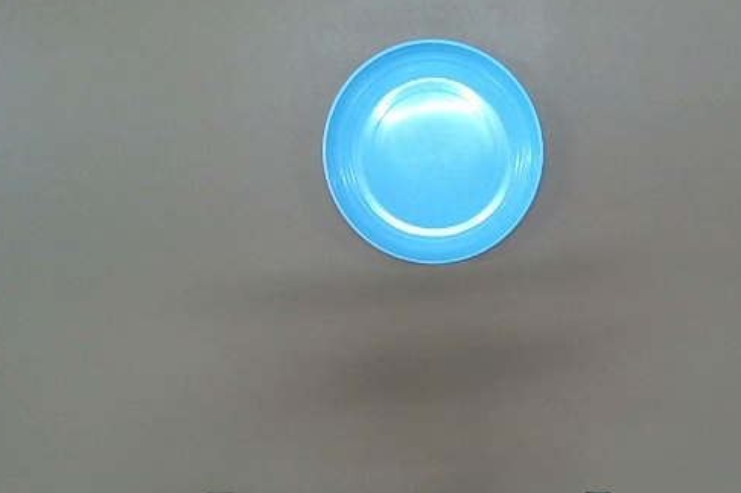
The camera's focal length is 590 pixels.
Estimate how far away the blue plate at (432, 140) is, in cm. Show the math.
Actual size ≈ 19.6 cm
Edge pixels: (432, 40), (432, 262)
Size in the image = 262 − 40 = 222 px
Depth = focal length × actual size / size in the image = 590 × 19.6 / 222 = 52.1 cm
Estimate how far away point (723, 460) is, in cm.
62.3
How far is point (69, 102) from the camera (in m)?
0.534
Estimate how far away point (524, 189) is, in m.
0.539
